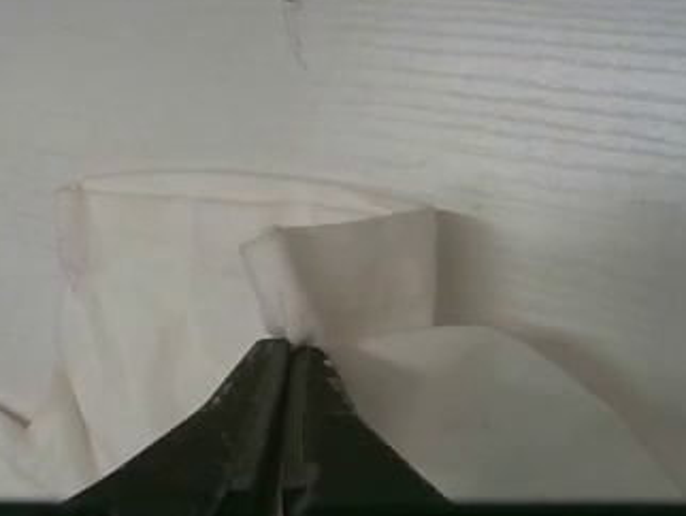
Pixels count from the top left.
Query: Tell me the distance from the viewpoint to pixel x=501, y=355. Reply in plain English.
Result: Estimated at 19.8 cm.
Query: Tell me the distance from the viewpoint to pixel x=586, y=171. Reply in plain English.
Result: Estimated at 19.0 cm.
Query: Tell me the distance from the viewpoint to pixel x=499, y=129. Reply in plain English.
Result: Estimated at 19.7 cm.
